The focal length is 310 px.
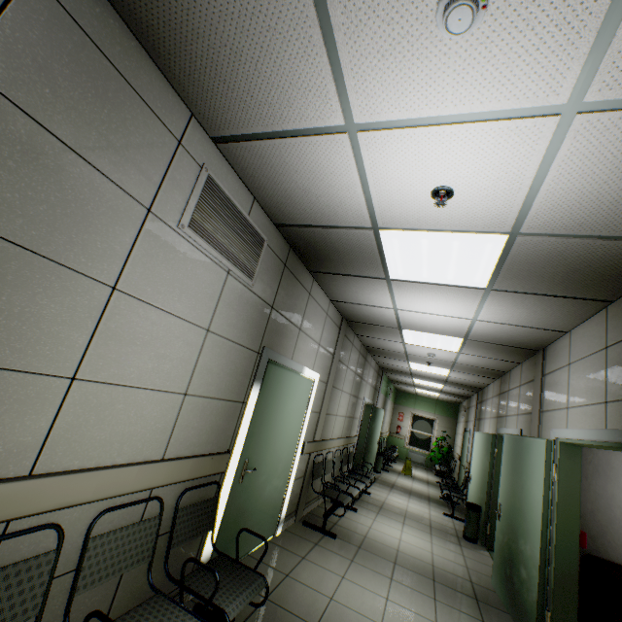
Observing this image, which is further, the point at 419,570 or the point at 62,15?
the point at 419,570

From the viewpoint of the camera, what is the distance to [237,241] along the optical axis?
2520mm

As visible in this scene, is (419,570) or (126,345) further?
(419,570)

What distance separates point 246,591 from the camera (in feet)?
7.06

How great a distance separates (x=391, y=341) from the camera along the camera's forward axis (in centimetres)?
633

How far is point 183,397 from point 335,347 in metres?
3.43

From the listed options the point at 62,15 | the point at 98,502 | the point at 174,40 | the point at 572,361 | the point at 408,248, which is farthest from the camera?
the point at 572,361

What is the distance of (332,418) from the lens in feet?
19.4

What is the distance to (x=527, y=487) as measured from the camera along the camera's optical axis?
12.4ft

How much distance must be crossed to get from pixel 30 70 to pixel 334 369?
4925 mm

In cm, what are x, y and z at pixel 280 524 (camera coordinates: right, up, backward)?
(-41, -287, -419)

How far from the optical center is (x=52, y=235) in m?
1.37

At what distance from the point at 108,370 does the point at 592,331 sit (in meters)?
4.15

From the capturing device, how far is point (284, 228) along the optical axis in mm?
3025

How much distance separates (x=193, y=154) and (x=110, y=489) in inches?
81.6

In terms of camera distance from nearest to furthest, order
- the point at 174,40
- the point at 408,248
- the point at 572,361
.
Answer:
1. the point at 174,40
2. the point at 408,248
3. the point at 572,361

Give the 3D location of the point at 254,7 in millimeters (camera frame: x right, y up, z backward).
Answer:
(-238, 1269, -1300)

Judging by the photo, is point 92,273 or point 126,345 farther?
point 126,345

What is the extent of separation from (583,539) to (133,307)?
465 cm

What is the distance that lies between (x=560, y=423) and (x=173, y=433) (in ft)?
13.2

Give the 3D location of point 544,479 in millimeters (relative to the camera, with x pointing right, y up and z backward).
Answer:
(2582, -1863, -3436)

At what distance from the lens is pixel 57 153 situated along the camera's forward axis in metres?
1.34

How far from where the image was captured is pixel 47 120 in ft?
4.25
